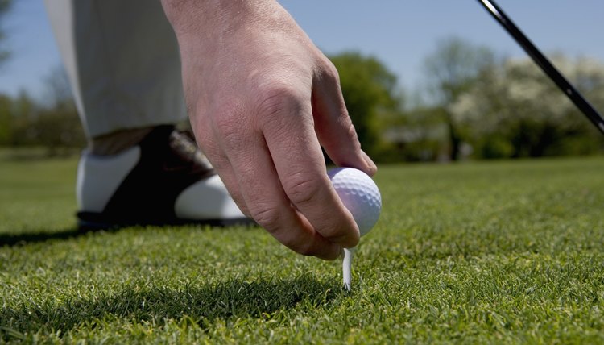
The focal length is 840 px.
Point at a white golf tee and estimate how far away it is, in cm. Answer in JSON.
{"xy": [347, 267], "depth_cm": 59.1}
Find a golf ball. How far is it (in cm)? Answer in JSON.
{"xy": [357, 196], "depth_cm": 59.2}
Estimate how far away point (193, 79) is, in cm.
55.7
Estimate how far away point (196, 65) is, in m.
0.557
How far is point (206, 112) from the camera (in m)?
0.542
